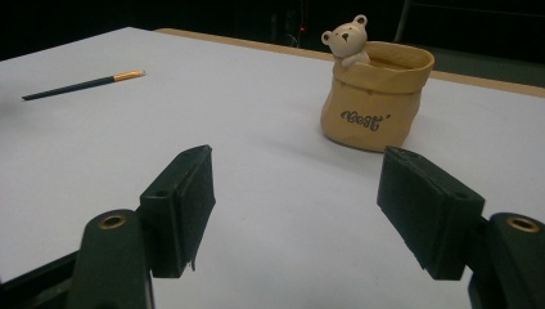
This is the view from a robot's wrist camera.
**Question:** Need to know how long the tan pot located at (369, 110) is before moving on. I need it in millimeters. No need to be exact. Leave out the unit.
**Answer:** 102

**Question:** What would you say the width of the tan pot located at (369, 110) is in millimeters? No need to be exact. Leave out the unit.
**Answer:** 71

**Question:** In this picture, how far from the camera is the tan pot located at (369, 110) in millimeters? No need to be exact. Leave out the unit.
**Answer:** 223

